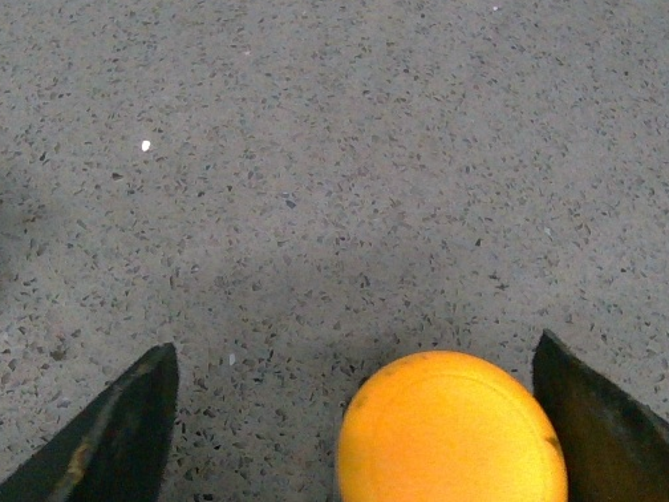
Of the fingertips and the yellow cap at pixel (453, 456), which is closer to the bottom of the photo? the yellow cap at pixel (453, 456)
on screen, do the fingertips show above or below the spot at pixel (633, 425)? above
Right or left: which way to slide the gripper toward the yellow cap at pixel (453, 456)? right
